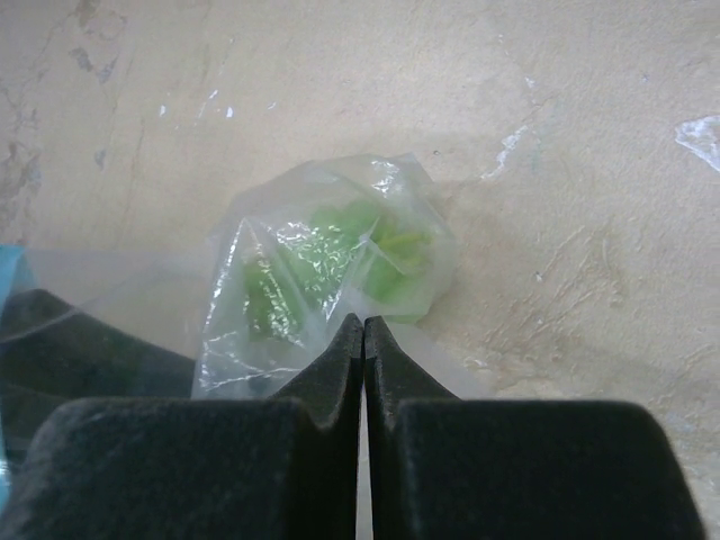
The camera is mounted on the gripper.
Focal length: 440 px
Which is closer: the point at column 208, row 394, the point at column 597, row 327?
A. the point at column 597, row 327
B. the point at column 208, row 394
A

How far from the camera would you say the point at column 386, row 338 is?
A. 119 millimeters
B. 64 millimeters
C. 18 millimeters
D. 34 millimeters
A

In this photo, does the point at column 522, row 88 lie less than 90 millimeters from the point the shot was taken from?
A. Yes
B. No
B

Give me the range from the camera to the point at column 43, row 47.
A. 245 millimeters
B. 412 millimeters
C. 1168 millimeters
D. 694 millimeters
B

Give me the depth of the point at column 53, row 50.
A. 717 millimeters
B. 403 millimeters
B

